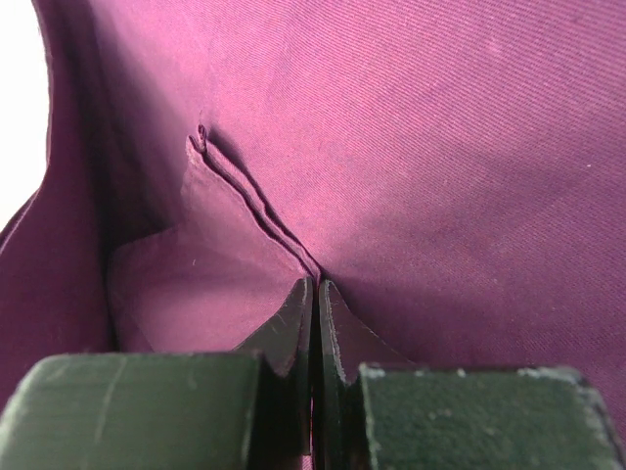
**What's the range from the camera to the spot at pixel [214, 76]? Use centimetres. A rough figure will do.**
approximately 15 cm

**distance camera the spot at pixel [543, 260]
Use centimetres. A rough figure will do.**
approximately 8 cm

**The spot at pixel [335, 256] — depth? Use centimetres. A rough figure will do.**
approximately 13 cm

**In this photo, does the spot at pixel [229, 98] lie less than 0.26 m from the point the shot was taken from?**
yes

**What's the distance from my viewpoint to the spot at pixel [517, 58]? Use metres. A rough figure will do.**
approximately 0.07 m

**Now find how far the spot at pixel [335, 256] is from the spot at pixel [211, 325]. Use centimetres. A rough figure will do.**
approximately 9 cm

